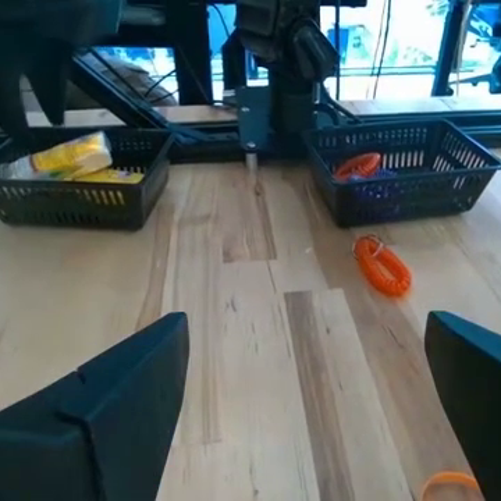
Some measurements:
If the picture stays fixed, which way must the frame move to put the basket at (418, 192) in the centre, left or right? Right
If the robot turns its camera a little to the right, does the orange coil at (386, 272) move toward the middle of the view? Yes
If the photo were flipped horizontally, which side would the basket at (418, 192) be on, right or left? Left
